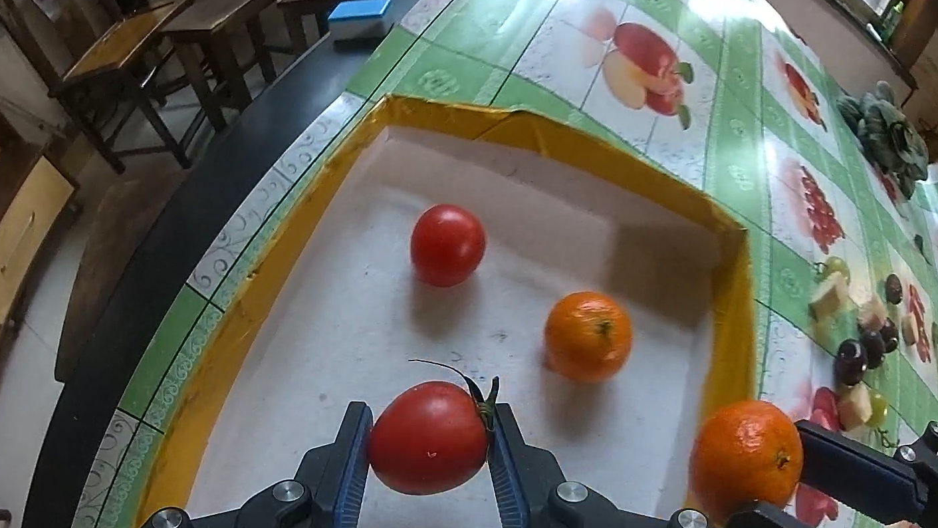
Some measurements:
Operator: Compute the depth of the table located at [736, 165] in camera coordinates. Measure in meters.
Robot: 0.216 meters or so.
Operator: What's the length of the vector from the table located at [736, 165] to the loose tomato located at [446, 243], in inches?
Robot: That's roughly 9.4 inches.
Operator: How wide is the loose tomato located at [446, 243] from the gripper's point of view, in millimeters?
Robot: About 30 millimeters across.
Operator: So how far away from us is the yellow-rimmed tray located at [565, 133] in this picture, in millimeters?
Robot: Approximately 155 millimeters.
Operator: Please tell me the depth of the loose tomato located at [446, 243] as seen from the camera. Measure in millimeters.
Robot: Maybe 154 millimeters.
